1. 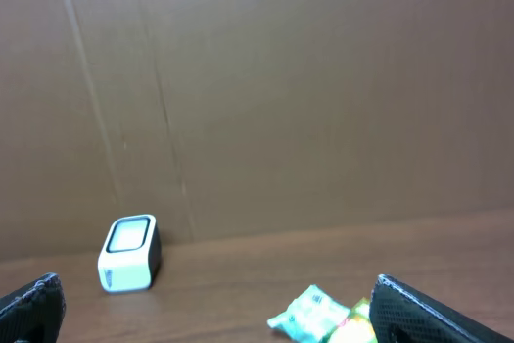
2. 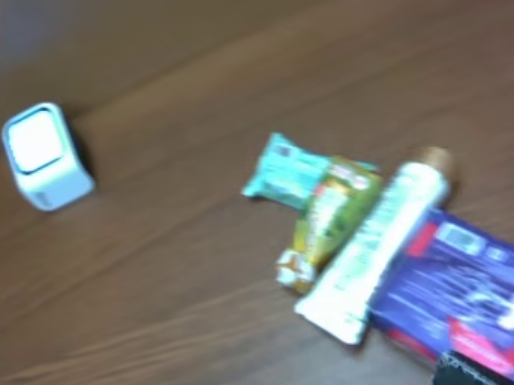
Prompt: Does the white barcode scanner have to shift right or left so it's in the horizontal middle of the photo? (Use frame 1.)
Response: right

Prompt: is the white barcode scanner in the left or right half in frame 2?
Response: left

